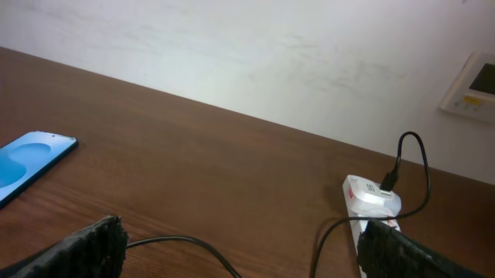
gripper tip distance to the phone: 37.8 centimetres
